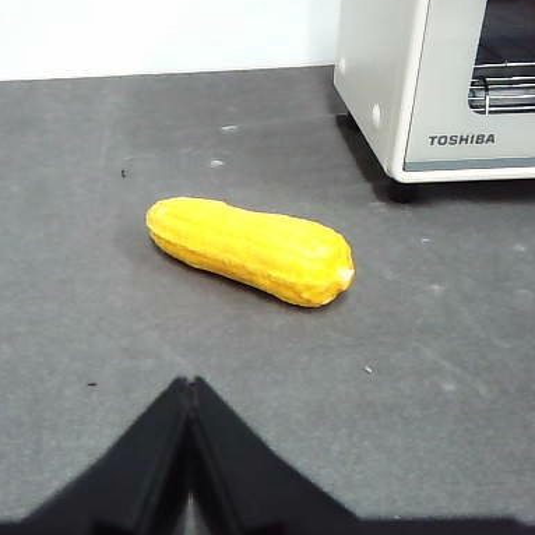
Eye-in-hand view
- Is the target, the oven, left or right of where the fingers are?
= right
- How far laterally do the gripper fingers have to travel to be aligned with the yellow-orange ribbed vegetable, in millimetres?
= right 33
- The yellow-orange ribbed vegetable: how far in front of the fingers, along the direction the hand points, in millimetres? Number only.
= 220
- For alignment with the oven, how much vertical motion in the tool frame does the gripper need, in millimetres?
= up 58
